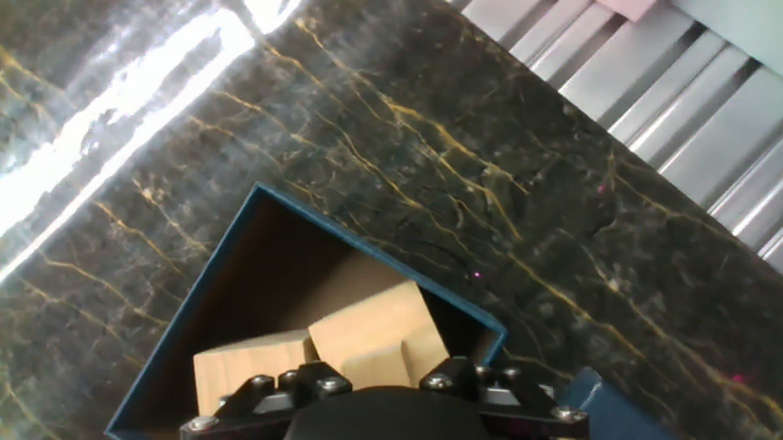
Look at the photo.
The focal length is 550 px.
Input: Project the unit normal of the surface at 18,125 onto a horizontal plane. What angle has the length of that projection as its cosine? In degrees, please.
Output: 90
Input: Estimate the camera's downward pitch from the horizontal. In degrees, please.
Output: 85
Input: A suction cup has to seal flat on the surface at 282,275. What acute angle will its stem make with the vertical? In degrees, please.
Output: 1
